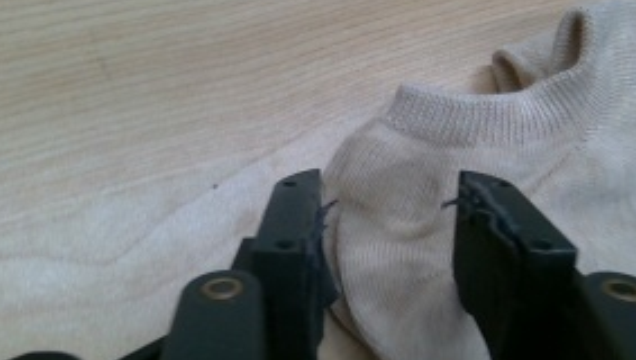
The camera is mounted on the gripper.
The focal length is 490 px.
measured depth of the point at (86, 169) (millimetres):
124
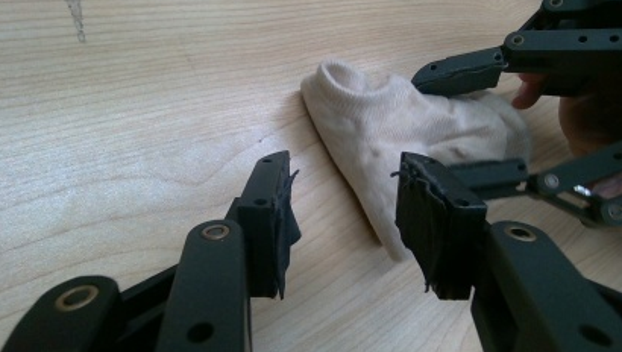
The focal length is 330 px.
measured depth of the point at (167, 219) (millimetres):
120
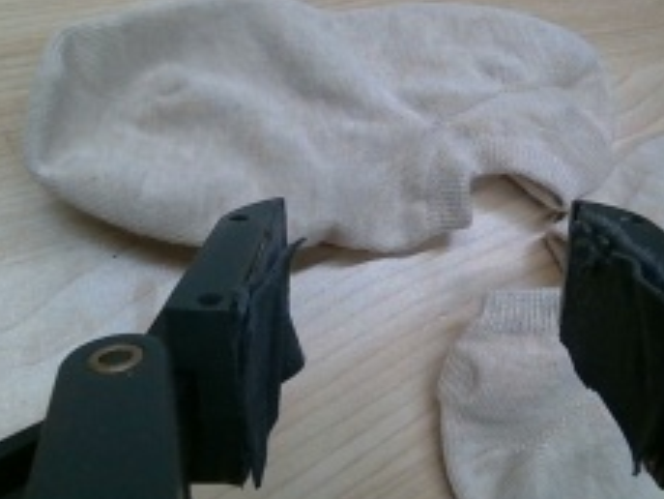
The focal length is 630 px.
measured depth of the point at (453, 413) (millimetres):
164
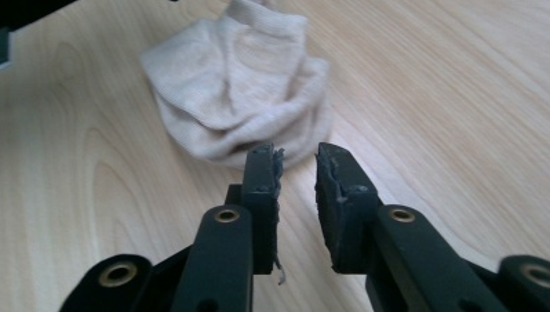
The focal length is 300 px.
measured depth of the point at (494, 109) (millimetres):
143
